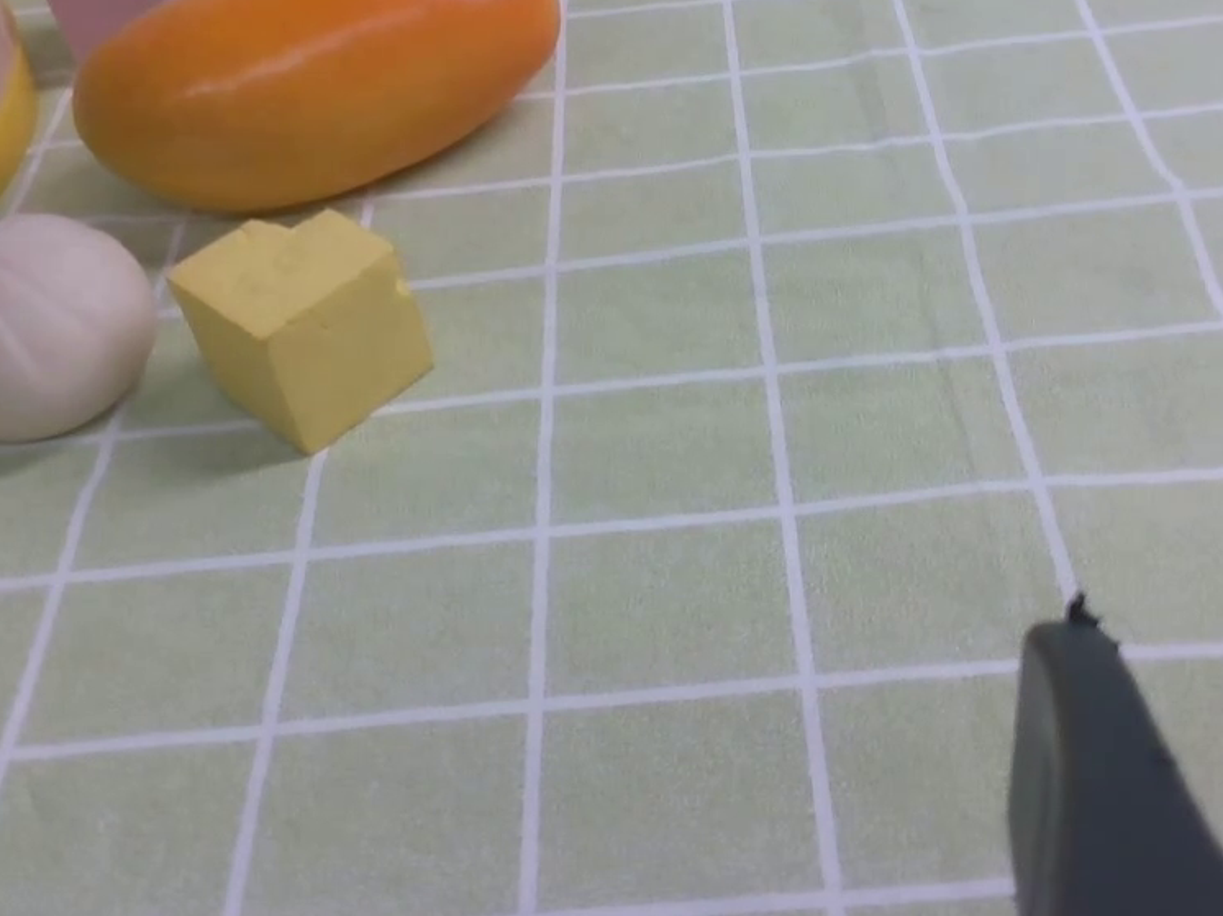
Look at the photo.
is the yellow cube over 3 centimeters wide
Write 1 for yes and 0 for no. -> 1
